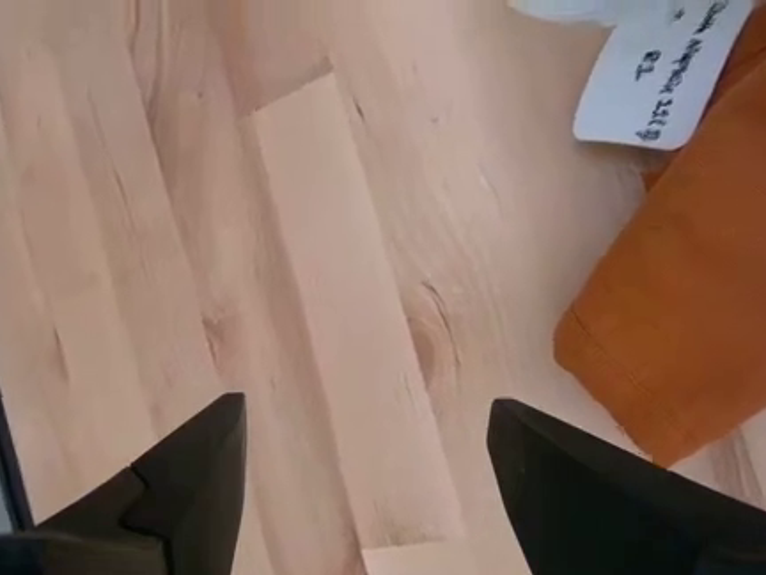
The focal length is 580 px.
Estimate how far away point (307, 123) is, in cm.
23.6
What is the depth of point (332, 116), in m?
0.231
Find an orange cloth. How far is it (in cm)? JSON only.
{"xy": [727, 302], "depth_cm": 15.4}
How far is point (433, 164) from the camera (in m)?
0.215
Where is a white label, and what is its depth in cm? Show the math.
Location: (660, 63)
Opposite edges: (608, 42), (712, 91)
Apparent span = sqrt((712 - 608)^2 + (91 - 42)^2) = 115 px
Physical span ≈ 3.5 cm
Distance = focal length * physical span / apparent span = 580 * 3.5 / 115 = 17.7 cm
